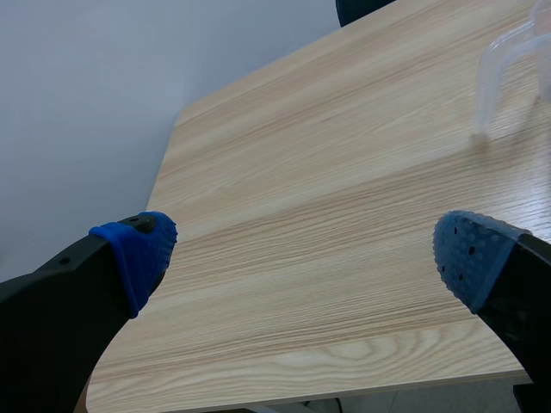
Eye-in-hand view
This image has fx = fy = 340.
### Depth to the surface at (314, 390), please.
Roughly 25.8 centimeters

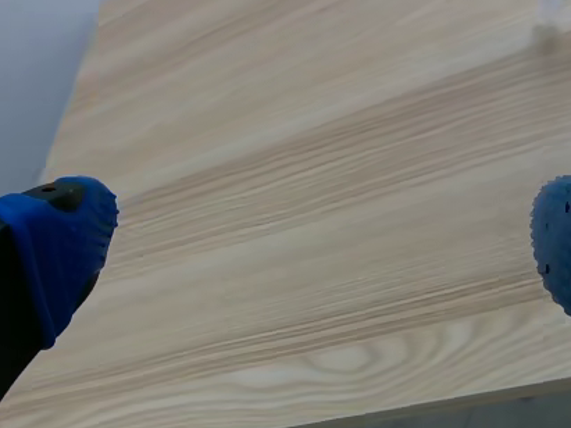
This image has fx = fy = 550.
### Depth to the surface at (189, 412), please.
Roughly 31.4 centimeters

